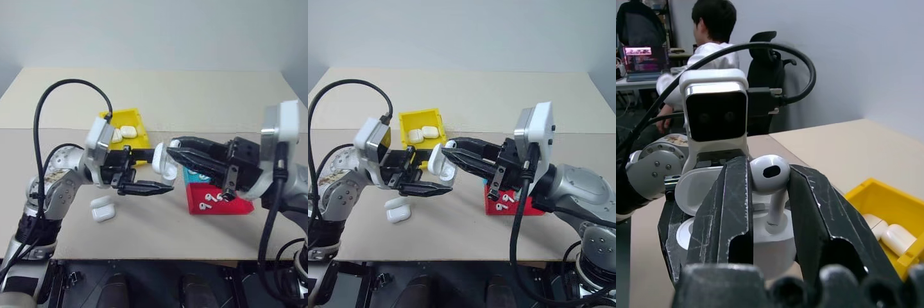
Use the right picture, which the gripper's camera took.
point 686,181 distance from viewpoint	0.15 metres
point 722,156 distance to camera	0.18 metres
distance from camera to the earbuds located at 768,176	0.09 metres
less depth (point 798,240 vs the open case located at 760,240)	Point 798,240
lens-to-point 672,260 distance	0.12 metres
